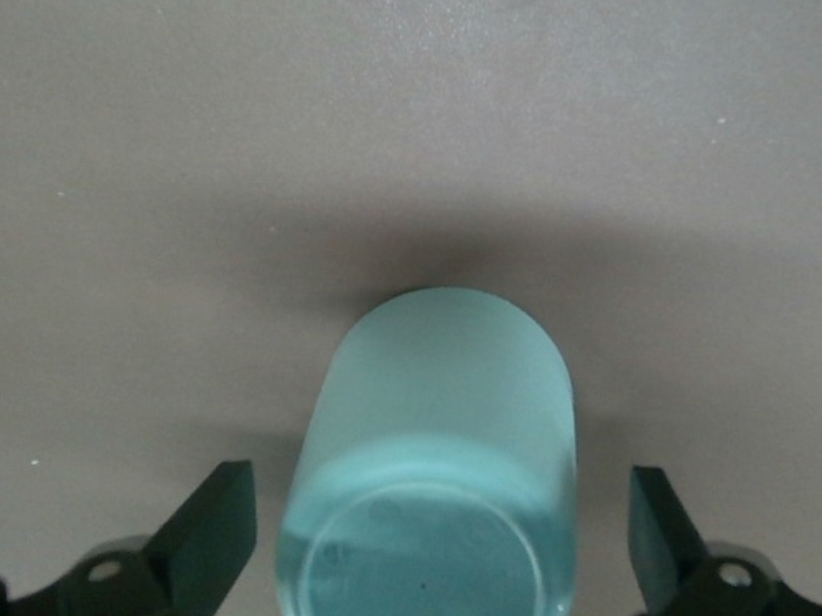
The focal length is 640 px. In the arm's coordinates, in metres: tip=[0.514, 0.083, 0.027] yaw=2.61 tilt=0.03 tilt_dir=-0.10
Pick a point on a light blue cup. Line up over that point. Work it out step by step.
Light blue cup: pixel (429, 522)
Where the gripper would land: (448, 481)
Offset right in the image ≈ 0.002 m
Offset up in the image ≈ 0.019 m (measured parallel to the ground, though from here the point appears below the landing spot)
Image right, in the arm's axes = (cos(yaw), sin(yaw)) = (cos(2.61), sin(2.61)) = (-0.862, 0.507)
Image up, in the arm's axes = (-sin(yaw), cos(yaw)) = (-0.507, -0.862)
Move = offset right * image right + offset up * image up = 0.002 * (-0.862, 0.507) + 0.019 * (-0.507, -0.862) = (-0.011, -0.015) m
New position = tip + move = (0.514, 0.083) + (-0.011, -0.015) = (0.503, 0.068) m
Distance to move = sqrt((-0.011)^2 + (-0.015)^2) = 0.019 m
Lined up before moving (within 0.02 m)? 0.019 < 0.02, so yes
